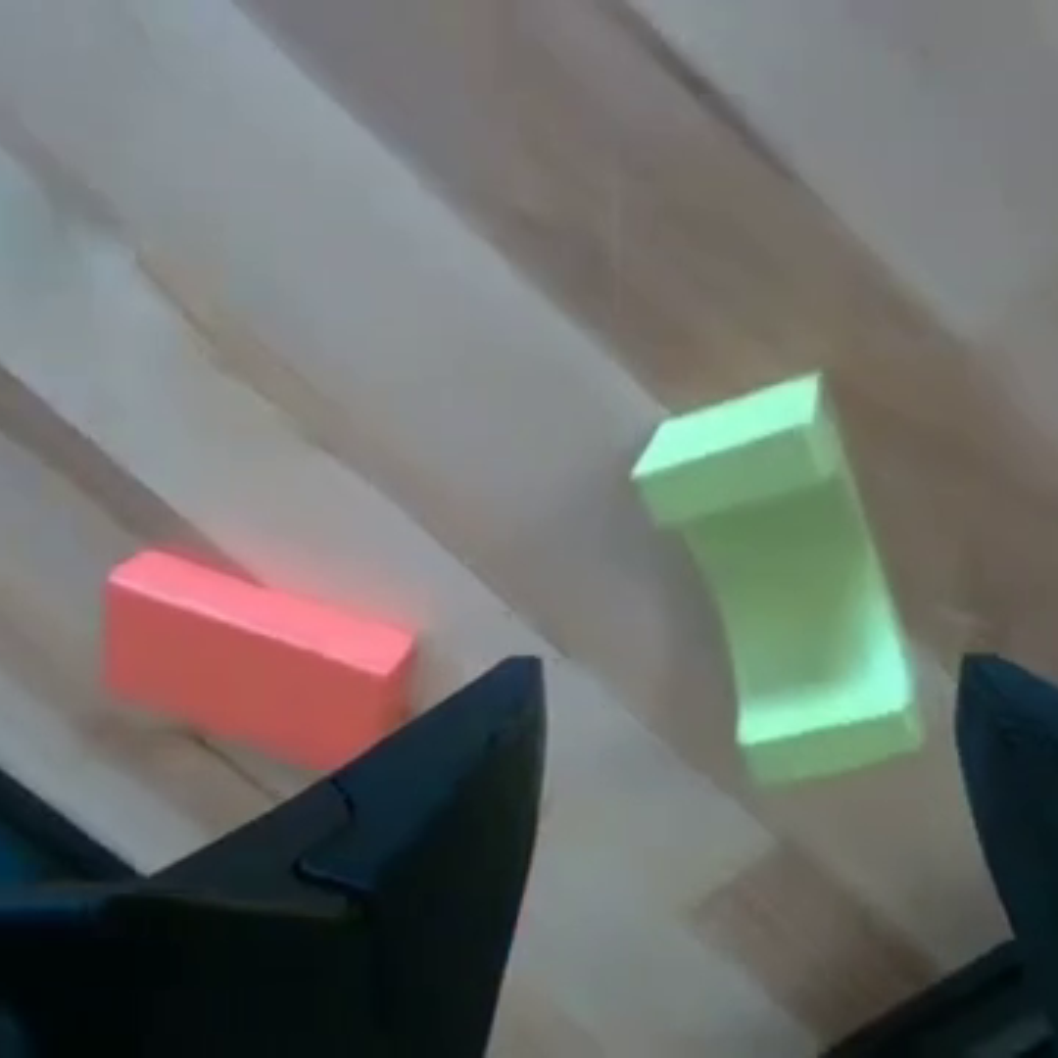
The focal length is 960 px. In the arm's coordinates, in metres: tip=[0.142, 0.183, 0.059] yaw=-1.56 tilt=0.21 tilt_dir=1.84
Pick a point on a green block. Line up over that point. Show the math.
Green block: at (780, 574)
Going straight down, the gripper lands at: (799, 527)
Error right in the image ≈ -0.003 m
Error up in the image ≈ -0.010 m
Image right, in the arm's axes = (cos(yaw), sin(yaw)) = (cos(-1.56), sin(-1.56)) = (0.011, -1.000)
Image up, in the arm's axes = (-sin(yaw), cos(yaw)) = (1.000, 0.011)
Move = error right × image right + error up × image up = -0.003 × (0.011, -1.000) + (-0.010) × (1.000, 0.011) = (-0.010, 0.003) m
Target = tip + move = (0.142, 0.183) + (-0.010, 0.003) = (0.132, 0.186) m
Length of the move = √((-0.010)² + 0.003²) = 0.010 m
Lined up before the move (within 0.02 m)? 0.010 < 0.02, so yes
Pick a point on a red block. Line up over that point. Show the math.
Red block: at (254, 653)
Going straight down, the gripper lands at: (799, 527)
Error right in the image ≈ -0.107 m
Error up in the image ≈ -0.039 m
Image right, in the arm's axes = (cos(yaw), sin(yaw)) = (cos(-1.56), sin(-1.56)) = (0.011, -1.000)
Image up, in the arm's axes = (-sin(yaw), cos(yaw)) = (1.000, 0.011)
Move = error right × image right + error up × image up = -0.107 × (0.011, -1.000) + (-0.039) × (1.000, 0.011) = (-0.040, 0.107) m
Target = tip + move = (0.142, 0.183) + (-0.040, 0.107) = (0.102, 0.290) m
Length of the move = √((-0.040)² + 0.107²) = 0.114 m
Lined up before the move (within 0.02 m)? 0.114 ≥ 0.02, so no
